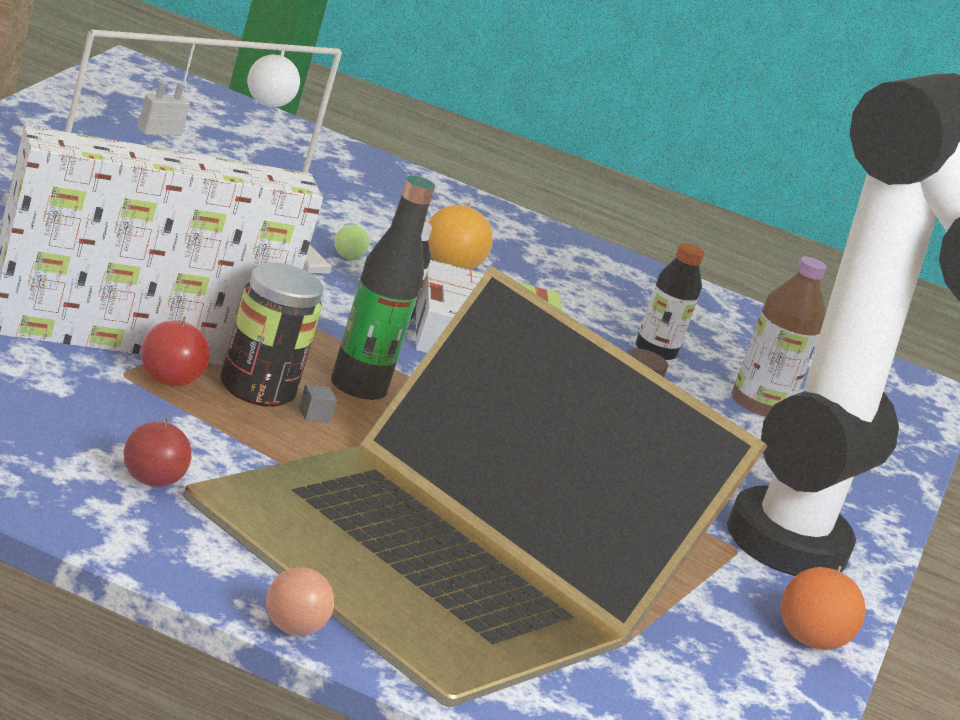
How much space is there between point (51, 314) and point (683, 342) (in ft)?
2.664

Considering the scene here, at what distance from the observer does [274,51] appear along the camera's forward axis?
13.143 feet

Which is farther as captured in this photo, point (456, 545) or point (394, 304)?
point (394, 304)

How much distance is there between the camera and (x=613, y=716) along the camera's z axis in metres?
2.096

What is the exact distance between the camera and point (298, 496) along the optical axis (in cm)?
225.3

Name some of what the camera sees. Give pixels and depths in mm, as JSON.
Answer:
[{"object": "bottle", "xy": [782, 340], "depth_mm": 2715}, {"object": "laptop", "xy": [499, 500], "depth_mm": 2296}]

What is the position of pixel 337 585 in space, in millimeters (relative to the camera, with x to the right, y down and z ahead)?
(-123, 195, 2132)

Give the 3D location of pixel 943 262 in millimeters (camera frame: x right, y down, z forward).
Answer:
(429, -90, 2281)

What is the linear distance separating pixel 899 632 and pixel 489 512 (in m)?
1.695

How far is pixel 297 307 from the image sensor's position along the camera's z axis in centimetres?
237.4

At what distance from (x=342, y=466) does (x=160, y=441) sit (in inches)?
8.31

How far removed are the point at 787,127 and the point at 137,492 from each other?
328.6 centimetres

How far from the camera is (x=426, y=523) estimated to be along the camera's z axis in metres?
2.277

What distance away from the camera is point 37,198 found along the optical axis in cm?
233.3

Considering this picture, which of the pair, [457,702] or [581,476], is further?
[581,476]

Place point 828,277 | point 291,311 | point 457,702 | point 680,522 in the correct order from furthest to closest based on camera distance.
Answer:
point 828,277 > point 291,311 > point 680,522 > point 457,702

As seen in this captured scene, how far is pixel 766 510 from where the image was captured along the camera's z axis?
245.0cm

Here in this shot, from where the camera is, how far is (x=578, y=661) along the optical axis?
215.3 cm
